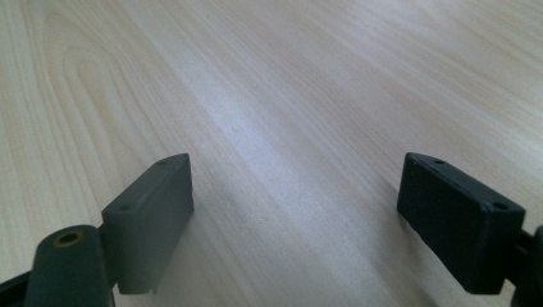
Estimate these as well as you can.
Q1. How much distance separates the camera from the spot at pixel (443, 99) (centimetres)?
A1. 12.9 cm

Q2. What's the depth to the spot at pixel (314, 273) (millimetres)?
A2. 94 mm

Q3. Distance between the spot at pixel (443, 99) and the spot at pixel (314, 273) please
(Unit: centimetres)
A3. 10.0 cm

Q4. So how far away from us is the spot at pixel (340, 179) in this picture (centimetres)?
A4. 11.0 cm

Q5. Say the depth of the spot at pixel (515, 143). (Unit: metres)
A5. 0.118 m

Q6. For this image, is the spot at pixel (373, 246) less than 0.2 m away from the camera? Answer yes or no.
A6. yes

